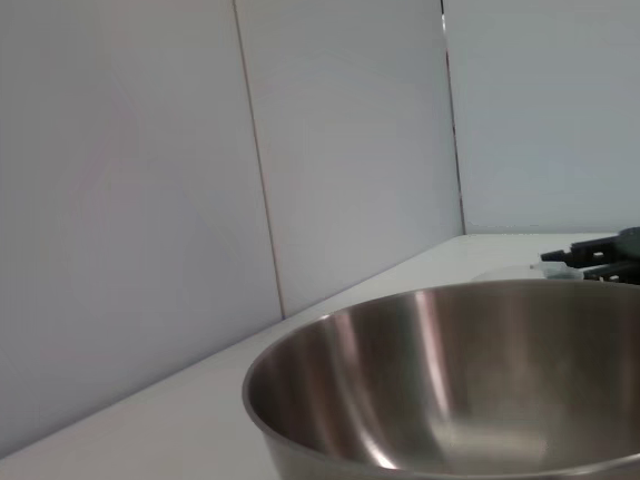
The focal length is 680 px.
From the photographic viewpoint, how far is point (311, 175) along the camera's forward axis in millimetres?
735

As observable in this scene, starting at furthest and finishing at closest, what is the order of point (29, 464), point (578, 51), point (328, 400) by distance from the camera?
1. point (578, 51)
2. point (29, 464)
3. point (328, 400)

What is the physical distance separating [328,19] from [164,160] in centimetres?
27.9

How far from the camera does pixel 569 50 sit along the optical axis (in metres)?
0.835

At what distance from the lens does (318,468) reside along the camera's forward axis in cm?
23.3

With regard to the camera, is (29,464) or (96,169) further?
(96,169)

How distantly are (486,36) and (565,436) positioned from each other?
0.655 m

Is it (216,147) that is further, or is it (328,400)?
(216,147)

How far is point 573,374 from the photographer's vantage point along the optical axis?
371mm

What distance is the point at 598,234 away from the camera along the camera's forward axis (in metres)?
0.849

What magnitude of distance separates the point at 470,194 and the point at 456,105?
12.6cm

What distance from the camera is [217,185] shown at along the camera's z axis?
2.093ft

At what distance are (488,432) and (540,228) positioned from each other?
22.51 inches

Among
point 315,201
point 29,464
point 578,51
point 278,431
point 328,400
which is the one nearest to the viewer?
point 278,431

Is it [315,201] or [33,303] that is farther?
[315,201]

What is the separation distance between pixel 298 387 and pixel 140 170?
11.52 inches

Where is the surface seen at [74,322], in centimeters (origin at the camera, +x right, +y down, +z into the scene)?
(-19.2, 6.5, 53.2)

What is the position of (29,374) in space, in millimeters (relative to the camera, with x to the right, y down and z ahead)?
(-216, 100, 507)

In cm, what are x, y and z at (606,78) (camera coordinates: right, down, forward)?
(33.9, -19.2, 81.5)

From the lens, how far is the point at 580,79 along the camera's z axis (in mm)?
835

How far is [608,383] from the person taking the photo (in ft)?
1.168

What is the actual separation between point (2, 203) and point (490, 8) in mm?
660

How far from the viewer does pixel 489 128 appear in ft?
3.040
